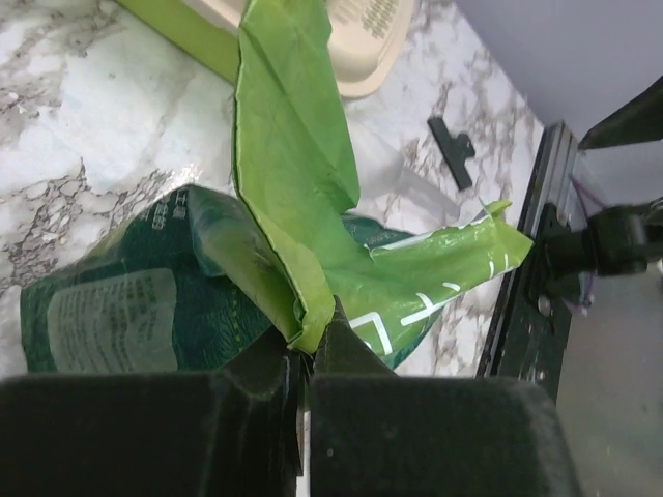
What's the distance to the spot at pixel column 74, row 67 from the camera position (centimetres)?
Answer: It's about 28.3 cm away.
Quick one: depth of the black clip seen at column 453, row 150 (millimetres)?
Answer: It's about 523 mm away.
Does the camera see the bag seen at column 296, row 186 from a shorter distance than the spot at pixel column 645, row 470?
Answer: Yes.
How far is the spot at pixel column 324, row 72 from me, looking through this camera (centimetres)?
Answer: I'd estimate 13.4 cm.
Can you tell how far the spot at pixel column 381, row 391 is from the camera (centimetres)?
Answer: Its depth is about 3.3 cm.
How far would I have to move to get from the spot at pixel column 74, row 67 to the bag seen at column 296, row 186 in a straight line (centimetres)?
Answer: roughly 24.9 cm
